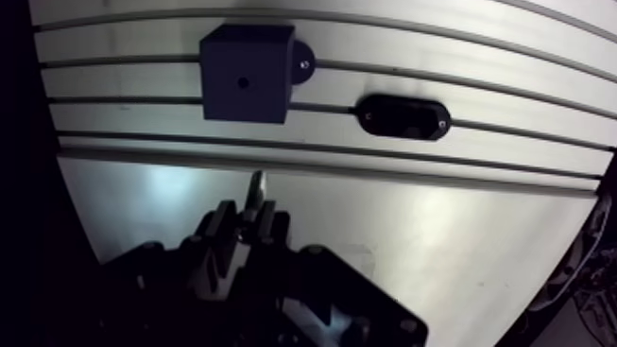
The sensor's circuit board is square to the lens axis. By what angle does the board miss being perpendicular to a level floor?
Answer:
57°
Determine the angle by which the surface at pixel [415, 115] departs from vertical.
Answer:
28°
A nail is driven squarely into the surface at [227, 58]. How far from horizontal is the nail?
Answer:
88°
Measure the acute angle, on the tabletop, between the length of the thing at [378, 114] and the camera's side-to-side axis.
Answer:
1°
